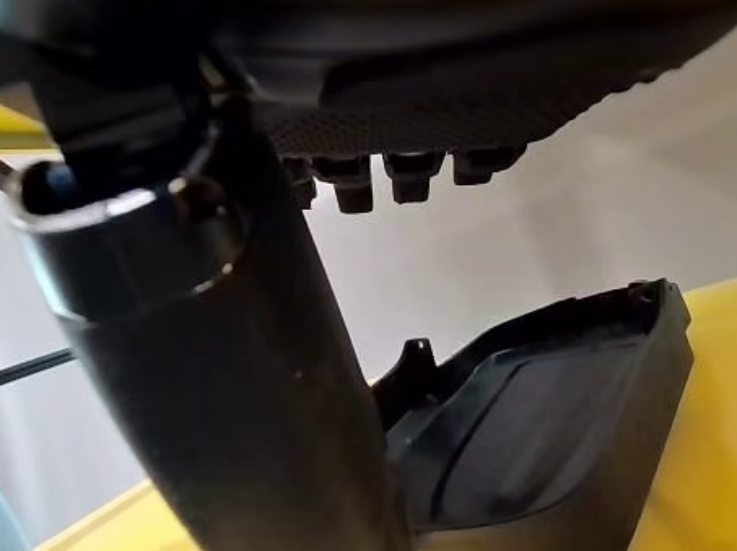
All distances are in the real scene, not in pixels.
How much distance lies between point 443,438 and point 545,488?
6.3 cm

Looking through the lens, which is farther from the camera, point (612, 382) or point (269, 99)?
point (612, 382)

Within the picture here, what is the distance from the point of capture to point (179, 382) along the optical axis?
0.06 meters

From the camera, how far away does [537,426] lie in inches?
5.89

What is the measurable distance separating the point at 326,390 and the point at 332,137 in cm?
3.4

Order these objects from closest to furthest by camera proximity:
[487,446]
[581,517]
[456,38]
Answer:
[456,38] < [581,517] < [487,446]

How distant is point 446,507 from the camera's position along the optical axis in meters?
0.12

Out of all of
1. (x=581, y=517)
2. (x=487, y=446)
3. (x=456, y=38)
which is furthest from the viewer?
(x=487, y=446)

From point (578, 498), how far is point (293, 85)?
94 mm

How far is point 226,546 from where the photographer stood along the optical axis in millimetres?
69

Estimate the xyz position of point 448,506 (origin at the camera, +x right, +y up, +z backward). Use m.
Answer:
(0.021, -0.062, -0.124)

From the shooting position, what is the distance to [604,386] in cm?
16.1

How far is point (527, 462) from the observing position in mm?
130

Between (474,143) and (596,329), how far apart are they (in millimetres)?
178

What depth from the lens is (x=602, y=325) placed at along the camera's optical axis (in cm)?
21.8

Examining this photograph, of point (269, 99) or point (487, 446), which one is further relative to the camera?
point (487, 446)

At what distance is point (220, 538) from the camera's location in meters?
0.07

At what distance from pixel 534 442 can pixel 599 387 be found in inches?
1.48

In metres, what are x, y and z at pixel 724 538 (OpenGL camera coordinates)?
(0.092, -0.068, -0.119)

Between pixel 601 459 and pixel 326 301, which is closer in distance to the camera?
pixel 326 301

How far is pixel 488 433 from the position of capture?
16.0 cm

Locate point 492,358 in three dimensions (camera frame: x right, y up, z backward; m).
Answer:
(0.062, -0.042, -0.241)

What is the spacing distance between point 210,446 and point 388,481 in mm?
30
